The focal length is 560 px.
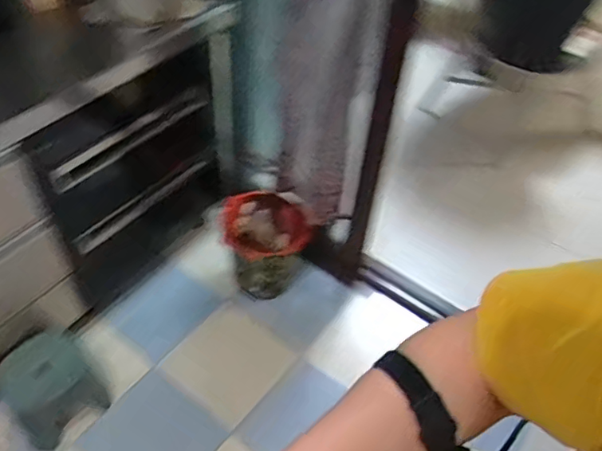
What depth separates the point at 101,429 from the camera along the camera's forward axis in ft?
5.209

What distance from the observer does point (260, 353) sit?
196.8cm

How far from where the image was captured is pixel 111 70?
1.703 metres

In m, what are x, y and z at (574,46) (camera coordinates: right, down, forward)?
(1.144, -0.751, 2.416)

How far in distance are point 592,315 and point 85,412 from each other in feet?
5.118

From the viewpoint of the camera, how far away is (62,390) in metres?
1.542

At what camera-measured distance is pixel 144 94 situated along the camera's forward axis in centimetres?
175.3

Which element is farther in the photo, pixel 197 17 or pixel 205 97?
pixel 205 97

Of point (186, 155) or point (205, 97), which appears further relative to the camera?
point (186, 155)

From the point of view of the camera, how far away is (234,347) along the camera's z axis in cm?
195.0

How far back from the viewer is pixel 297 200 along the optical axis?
1.863 m

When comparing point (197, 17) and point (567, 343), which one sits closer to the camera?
point (567, 343)

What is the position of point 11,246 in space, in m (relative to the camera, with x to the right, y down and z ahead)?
(-0.753, 0.055, 1.403)

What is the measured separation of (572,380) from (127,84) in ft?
5.375

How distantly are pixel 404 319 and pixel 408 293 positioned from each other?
9.3 centimetres

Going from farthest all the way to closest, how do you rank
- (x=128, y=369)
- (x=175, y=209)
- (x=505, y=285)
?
(x=175, y=209)
(x=128, y=369)
(x=505, y=285)

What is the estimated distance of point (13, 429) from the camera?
4.772 feet

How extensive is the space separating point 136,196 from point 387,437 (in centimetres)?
172.8

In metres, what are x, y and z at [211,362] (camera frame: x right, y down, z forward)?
(-0.314, 0.484, 1.940)

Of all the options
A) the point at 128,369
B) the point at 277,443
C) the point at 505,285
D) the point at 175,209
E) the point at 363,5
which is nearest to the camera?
the point at 505,285

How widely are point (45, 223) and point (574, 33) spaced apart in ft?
7.170

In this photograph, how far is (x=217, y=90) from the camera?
1709 millimetres

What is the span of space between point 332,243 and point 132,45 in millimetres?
921
